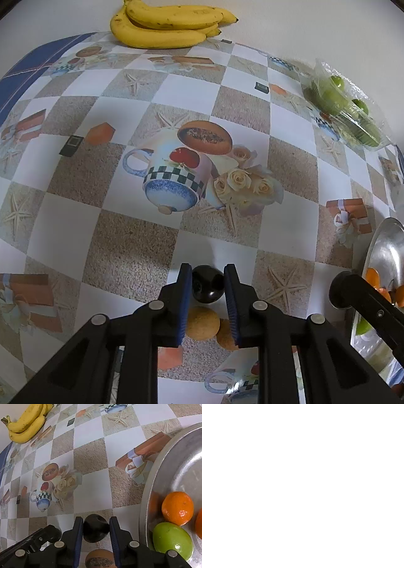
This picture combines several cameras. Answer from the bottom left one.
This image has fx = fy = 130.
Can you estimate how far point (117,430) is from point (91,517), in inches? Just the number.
6.2

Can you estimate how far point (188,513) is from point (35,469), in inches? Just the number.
12.6

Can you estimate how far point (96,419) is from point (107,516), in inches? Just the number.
7.5

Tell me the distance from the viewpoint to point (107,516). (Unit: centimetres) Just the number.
17.3

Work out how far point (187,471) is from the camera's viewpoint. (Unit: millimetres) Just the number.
136

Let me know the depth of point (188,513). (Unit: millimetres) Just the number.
105

